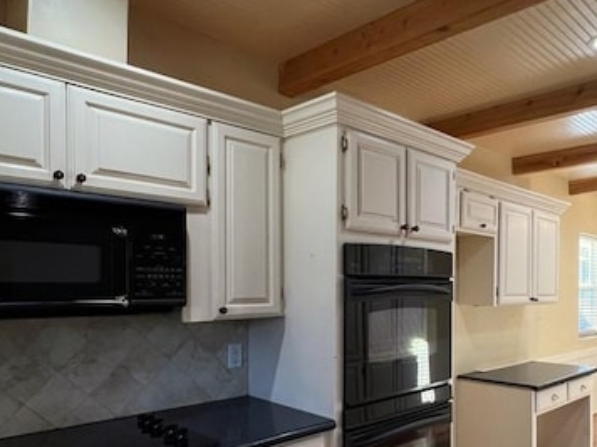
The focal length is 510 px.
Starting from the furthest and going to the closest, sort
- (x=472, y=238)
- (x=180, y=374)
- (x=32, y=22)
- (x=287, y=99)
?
(x=472, y=238) → (x=287, y=99) → (x=180, y=374) → (x=32, y=22)

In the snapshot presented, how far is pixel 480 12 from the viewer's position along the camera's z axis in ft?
6.70

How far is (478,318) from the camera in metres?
4.06

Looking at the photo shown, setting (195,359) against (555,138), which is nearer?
(195,359)

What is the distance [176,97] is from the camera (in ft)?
7.27

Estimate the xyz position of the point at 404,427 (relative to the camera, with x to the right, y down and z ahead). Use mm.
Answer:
(518, 999, 2356)

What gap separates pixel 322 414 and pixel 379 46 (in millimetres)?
1696

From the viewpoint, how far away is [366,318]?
7.39 feet

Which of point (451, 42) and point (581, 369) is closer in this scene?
point (451, 42)

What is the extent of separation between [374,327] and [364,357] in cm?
15

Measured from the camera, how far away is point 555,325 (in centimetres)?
487

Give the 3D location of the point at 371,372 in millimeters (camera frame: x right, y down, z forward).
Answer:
(334, 680, 2249)

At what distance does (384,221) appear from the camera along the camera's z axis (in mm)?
2408

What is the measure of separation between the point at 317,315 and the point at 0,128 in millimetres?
1281

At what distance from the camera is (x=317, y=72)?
9.19 ft

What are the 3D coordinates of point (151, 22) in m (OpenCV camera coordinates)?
(-0.63, -0.89, 2.63)

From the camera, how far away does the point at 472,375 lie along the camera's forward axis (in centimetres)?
377

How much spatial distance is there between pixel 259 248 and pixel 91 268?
0.69 m

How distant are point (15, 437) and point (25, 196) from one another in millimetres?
913

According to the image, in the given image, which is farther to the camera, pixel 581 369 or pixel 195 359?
pixel 581 369

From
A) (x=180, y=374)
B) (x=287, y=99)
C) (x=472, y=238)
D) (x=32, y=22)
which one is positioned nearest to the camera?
(x=32, y=22)

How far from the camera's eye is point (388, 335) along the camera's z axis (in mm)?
2341

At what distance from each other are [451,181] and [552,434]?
293 centimetres
